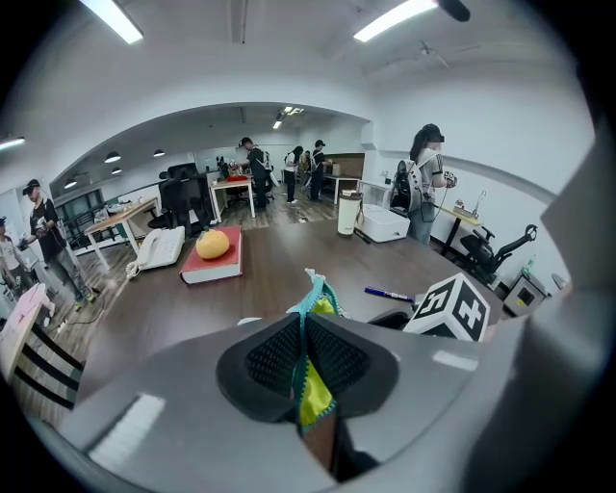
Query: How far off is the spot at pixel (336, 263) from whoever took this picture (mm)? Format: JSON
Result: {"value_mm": 451}
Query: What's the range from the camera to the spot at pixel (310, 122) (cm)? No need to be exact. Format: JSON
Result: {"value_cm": 463}
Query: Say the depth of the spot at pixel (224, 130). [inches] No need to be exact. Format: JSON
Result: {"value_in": 162}
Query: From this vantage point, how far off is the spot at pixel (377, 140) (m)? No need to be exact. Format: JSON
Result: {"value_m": 2.61}
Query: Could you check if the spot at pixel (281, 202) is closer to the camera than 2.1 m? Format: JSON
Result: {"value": false}
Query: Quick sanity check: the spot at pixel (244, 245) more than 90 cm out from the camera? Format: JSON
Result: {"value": false}
